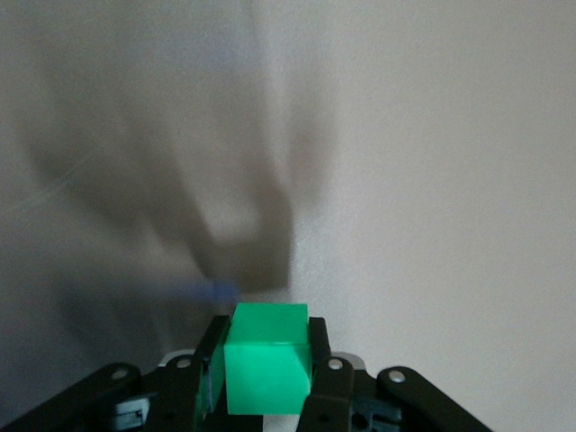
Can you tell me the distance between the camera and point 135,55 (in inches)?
5.74

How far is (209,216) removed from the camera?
18.3 cm

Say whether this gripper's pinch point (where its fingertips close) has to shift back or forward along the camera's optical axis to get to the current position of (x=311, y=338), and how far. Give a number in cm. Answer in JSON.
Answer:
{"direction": "back", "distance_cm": 2.5}

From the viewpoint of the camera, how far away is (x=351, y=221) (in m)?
0.19

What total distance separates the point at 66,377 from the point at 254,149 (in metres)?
0.18

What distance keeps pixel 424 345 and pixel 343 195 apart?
4.96 inches

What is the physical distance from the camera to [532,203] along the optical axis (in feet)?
0.65

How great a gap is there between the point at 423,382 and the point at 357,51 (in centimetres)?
13.4

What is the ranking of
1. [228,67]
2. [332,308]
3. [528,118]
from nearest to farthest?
[228,67] < [528,118] < [332,308]

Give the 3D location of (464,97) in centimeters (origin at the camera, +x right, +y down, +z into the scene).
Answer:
(8.5, -6.0, 16.9)

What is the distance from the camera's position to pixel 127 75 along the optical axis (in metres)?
0.15

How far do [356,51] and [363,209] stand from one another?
7.9cm

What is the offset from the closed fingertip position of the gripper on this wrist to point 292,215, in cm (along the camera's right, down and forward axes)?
(1.1, -6.5, 2.3)

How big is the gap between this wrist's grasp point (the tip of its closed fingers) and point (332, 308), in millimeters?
63

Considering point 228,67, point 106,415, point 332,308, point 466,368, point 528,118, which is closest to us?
point 106,415

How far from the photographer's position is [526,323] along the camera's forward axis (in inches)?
9.24

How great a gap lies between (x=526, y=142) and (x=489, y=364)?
0.16 m

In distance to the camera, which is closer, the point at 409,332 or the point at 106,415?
the point at 106,415

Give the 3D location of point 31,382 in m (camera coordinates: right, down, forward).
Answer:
(-0.160, 0.100, 0.213)

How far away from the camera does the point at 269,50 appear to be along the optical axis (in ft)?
0.49

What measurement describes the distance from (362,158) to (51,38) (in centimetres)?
14.5

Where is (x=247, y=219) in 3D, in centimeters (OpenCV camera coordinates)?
(-2.3, 0.0, 18.6)

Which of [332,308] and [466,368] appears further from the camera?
[466,368]

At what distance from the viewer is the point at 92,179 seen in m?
0.17

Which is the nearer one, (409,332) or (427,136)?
(427,136)

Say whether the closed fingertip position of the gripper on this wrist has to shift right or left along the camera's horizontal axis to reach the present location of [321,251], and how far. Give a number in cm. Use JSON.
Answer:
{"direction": "right", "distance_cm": 2.8}

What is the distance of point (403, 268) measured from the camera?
20.9cm
